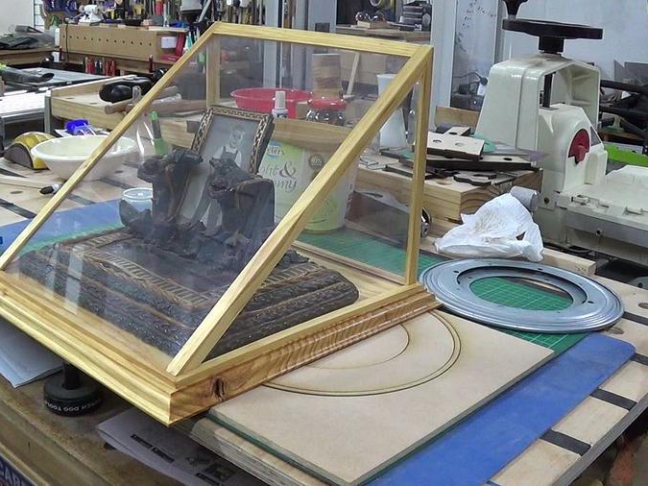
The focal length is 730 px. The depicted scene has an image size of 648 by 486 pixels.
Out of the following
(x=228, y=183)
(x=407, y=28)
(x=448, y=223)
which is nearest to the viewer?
(x=228, y=183)

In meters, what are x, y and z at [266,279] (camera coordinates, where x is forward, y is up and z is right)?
(0.89, -0.04, -0.07)

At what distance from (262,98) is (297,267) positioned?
28cm

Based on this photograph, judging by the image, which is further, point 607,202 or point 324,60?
point 607,202

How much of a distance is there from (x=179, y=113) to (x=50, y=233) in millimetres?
277

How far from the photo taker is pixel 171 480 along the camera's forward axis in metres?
0.93

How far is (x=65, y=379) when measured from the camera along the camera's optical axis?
102 cm

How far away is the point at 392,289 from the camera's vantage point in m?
1.04

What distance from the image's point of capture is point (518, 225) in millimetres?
1286

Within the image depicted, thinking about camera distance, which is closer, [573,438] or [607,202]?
[573,438]

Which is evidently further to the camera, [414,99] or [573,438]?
[414,99]

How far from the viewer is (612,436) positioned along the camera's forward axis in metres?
0.80

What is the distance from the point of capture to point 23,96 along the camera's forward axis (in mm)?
2800

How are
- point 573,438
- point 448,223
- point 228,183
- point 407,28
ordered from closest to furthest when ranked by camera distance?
1. point 573,438
2. point 228,183
3. point 448,223
4. point 407,28

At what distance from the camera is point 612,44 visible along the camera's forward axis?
151 inches

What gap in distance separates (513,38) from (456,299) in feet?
9.84

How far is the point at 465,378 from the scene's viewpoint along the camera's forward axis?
85 centimetres

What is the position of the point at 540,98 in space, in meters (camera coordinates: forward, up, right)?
(1.70, 0.33, 0.50)

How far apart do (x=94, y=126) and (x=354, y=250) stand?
1.37 meters

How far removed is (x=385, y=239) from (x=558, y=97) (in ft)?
3.00

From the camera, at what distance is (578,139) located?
5.44ft

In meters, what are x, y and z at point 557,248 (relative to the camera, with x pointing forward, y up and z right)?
(1.60, -0.01, 0.51)

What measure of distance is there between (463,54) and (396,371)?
2714mm
